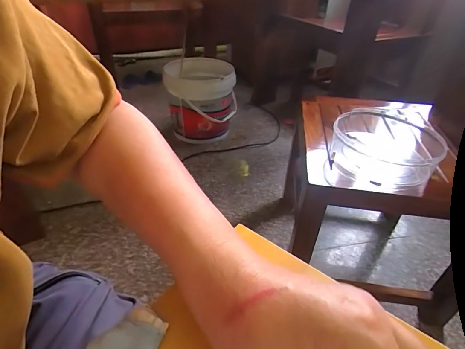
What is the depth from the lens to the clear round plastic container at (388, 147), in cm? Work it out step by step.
Edges: (332, 136), (447, 154)
Real size parallel to the image plane ≈ 24.0 cm
Size in the image = √((447 − 332)² + (154 − 136)²) = 116 px
Focal length ≈ 300 px
Distance = focal length × real size ÷ size in the image = 300 × 24.0 ÷ 116 = 62.1 cm
